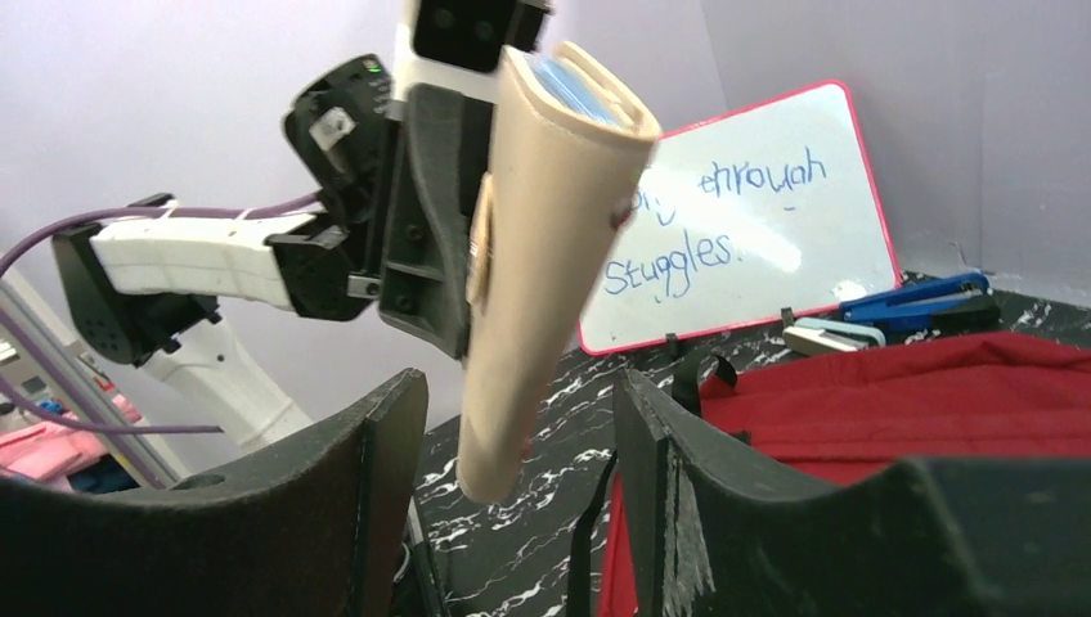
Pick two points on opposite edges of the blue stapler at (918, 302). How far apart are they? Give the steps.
True span ≈ 5.4 cm
Edge pixels: (916, 284), (921, 329)
Apparent span = √((921 − 916)² + (329 − 284)²) = 45 px
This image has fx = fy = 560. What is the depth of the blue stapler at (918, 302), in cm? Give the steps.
Distance = focal length × true span / apparent span = 560 × 5.4 / 45 = 67.2 cm
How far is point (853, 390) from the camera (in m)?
0.509
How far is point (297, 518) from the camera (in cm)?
7.0
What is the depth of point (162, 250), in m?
0.402
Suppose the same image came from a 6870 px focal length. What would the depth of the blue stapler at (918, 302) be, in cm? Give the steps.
Distance = focal length × true span / apparent span = 6870 × 5.4 / 45 = 824.4 cm
